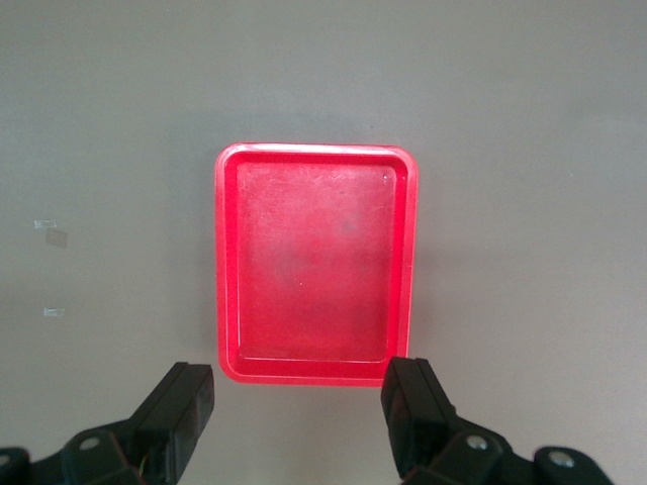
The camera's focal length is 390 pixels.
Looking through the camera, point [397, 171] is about 52.2 cm away.
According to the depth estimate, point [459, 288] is 55.6 cm from the camera.
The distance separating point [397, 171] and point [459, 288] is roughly 18.9 cm.
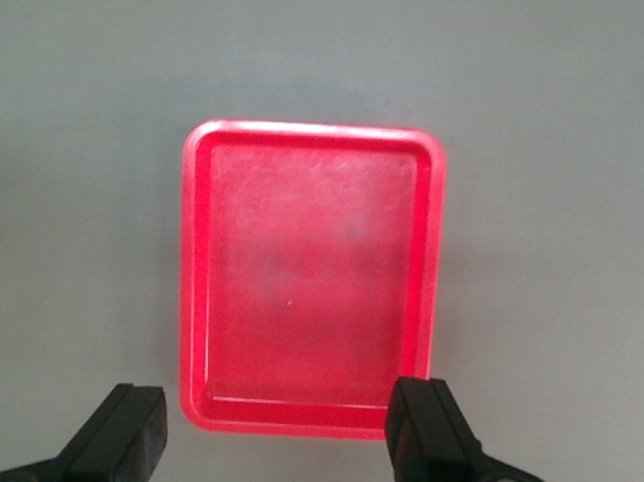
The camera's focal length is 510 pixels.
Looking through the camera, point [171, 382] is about 57.7 cm away.
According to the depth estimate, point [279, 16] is 51.6 cm from the camera.
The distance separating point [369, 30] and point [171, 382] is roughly 43.9 cm.
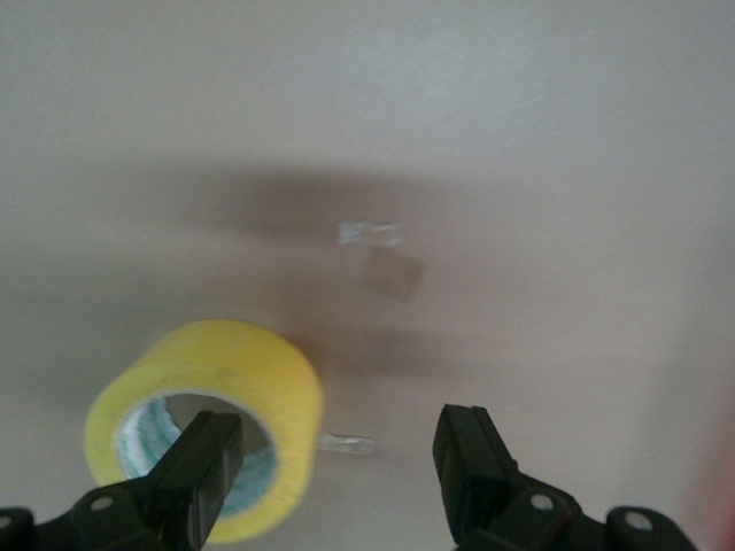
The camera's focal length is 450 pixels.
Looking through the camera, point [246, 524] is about 21.3 cm away.
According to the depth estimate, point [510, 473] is 12.5 cm from the camera.
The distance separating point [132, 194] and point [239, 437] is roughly 14.2 cm.
